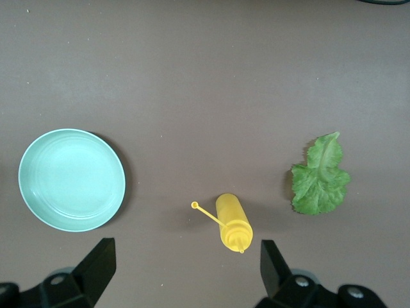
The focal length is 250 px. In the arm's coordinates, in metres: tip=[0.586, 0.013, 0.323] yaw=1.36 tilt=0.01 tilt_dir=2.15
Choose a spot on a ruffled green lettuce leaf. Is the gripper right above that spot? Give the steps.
Ruffled green lettuce leaf: at (321, 176)
Spot straight below the gripper: (197, 167)
Gap right in the image ≈ 0.238 m
Gap up in the image ≈ -0.019 m
Image right, in the arm's axes = (cos(yaw), sin(yaw)) = (cos(1.36), sin(1.36)) = (0.209, 0.978)
Image up, in the arm's axes = (-sin(yaw), cos(yaw)) = (-0.978, 0.209)
Move = gap right × image right + gap up × image up = 0.238 × (0.209, 0.978) + (-0.019) × (-0.978, 0.209) = (0.068, 0.229) m
Goal = tip + move = (0.586, 0.013) + (0.068, 0.229) = (0.654, 0.242) m
Distance to move = √(0.068² + 0.229²) = 0.239 m
Lined up (within 0.02 m)? 0.239 ≥ 0.02, so no
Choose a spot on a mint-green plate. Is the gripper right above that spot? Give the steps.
Mint-green plate: at (70, 180)
Spot straight below the gripper: (197, 167)
Gap right in the image ≈ -0.249 m
Gap up in the image ≈ -0.020 m
Image right, in the arm's axes = (cos(yaw), sin(yaw)) = (cos(1.36), sin(1.36)) = (0.209, 0.978)
Image up, in the arm's axes = (-sin(yaw), cos(yaw)) = (-0.978, 0.209)
Move = gap right × image right + gap up × image up = -0.249 × (0.209, 0.978) + (-0.020) × (-0.978, 0.209) = (-0.032, -0.248) m
Goal = tip + move = (0.586, 0.013) + (-0.032, -0.248) = (0.554, -0.235) m
Distance to move = √((-0.032)² + (-0.248)²) = 0.250 m
Lined up (within 0.02 m)? 0.250 ≥ 0.02, so no
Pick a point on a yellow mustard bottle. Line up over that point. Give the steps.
Yellow mustard bottle: at (232, 221)
Spot straight below the gripper: (197, 167)
Gap right in the image ≈ 0.053 m
Gap up in the image ≈ -0.059 m
Image right, in the arm's axes = (cos(yaw), sin(yaw)) = (cos(1.36), sin(1.36)) = (0.209, 0.978)
Image up, in the arm's axes = (-sin(yaw), cos(yaw)) = (-0.978, 0.209)
Move = gap right × image right + gap up × image up = 0.053 × (0.209, 0.978) + (-0.059) × (-0.978, 0.209) = (0.069, 0.040) m
Goal = tip + move = (0.586, 0.013) + (0.069, 0.040) = (0.655, 0.053) m
Distance to move = √(0.069² + 0.040²) = 0.080 m
Already lined up (within 0.02 m)? 0.080 ≥ 0.02, so no
